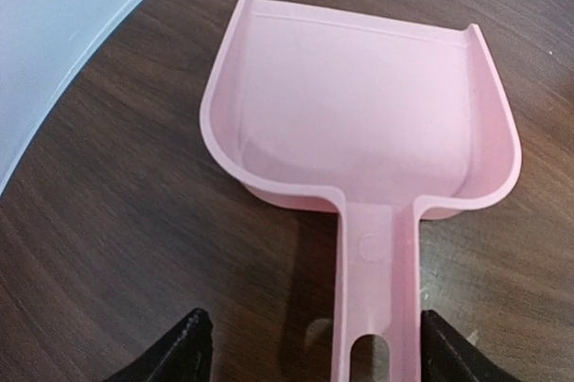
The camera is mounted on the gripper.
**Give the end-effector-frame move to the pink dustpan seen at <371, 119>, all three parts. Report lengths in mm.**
Looks like 27 millimetres right, 44 millimetres up and 85 millimetres forward.

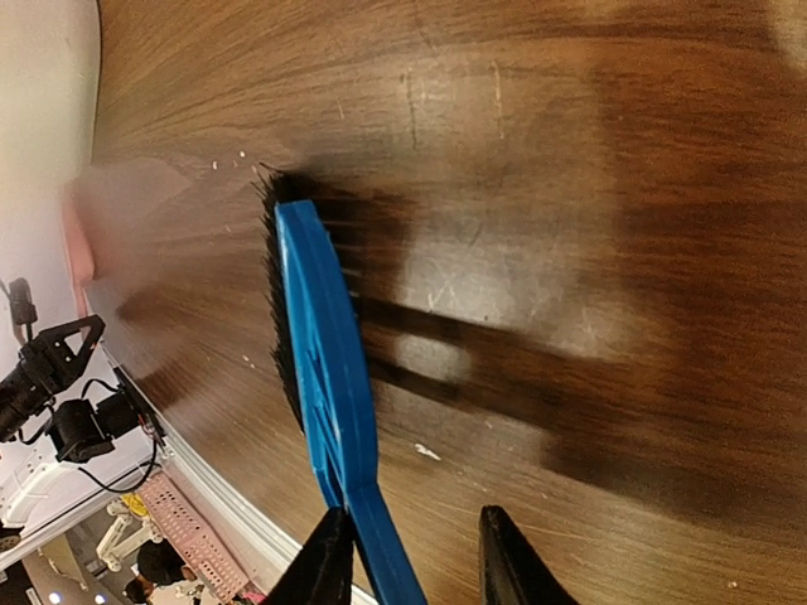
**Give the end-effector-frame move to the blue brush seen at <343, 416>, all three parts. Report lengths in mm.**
Looks like 15 millimetres left, 32 millimetres up and 5 millimetres forward.

